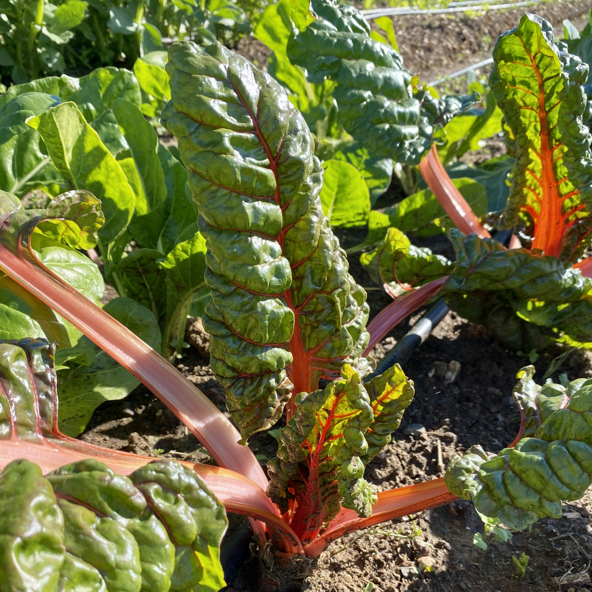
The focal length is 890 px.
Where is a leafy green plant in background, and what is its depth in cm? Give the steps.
Location: (125, 192)
Edge pixels: (61, 78), (181, 343)
Size in the image = √((181 - 61)² + (343 - 78)²) = 291 px
Real size ≈ 27.5 cm
Distance from the camera = focal length × real size / size in the image = 890 × 27.5 / 291 = 84.1 cm
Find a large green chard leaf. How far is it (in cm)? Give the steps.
Location: (260, 234)
Edge pixels: (216, 44), (299, 391)
Size in the image = √((299 - 216)² + (391 - 44)²) = 357 px
Real size ≈ 25.1 cm
Distance from the camera = focal length × real size / size in the image = 890 × 25.1 / 357 = 62.6 cm
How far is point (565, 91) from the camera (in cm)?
77.7
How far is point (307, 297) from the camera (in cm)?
66.2
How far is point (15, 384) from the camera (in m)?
0.601
